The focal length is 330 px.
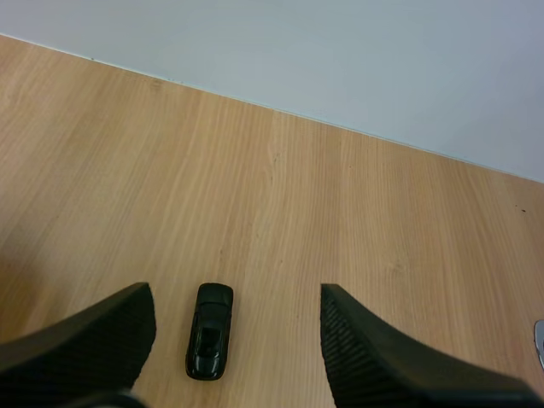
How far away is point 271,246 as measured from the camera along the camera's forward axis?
0.295 metres

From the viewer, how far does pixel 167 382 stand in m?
0.225

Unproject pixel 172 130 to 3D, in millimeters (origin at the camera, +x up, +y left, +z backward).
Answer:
(75, 100, -336)

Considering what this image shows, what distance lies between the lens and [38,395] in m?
0.065

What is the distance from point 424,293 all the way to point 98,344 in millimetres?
294

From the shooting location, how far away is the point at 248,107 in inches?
14.80

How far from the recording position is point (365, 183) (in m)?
0.358

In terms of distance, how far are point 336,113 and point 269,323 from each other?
24.3cm

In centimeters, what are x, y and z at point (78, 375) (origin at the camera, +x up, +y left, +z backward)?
(-4.0, 4.5, -7.6)

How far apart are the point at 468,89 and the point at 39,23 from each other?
1.428 feet

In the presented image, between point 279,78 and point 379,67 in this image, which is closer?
point 379,67

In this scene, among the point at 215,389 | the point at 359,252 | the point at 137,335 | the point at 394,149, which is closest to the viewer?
the point at 137,335

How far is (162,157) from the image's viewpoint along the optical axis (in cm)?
31.7

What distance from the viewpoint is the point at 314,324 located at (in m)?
0.268

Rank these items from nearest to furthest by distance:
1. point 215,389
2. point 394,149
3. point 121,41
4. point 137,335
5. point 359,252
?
point 137,335
point 215,389
point 359,252
point 121,41
point 394,149

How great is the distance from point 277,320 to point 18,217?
0.721ft

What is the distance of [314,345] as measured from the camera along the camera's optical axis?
260 mm

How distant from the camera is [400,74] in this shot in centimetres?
32.9

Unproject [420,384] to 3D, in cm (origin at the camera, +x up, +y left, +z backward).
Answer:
(-3.1, -2.6, -5.6)

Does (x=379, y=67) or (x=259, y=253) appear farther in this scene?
(x=379, y=67)

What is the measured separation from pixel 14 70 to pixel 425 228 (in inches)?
17.53

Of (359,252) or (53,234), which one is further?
(359,252)

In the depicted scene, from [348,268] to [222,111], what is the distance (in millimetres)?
212
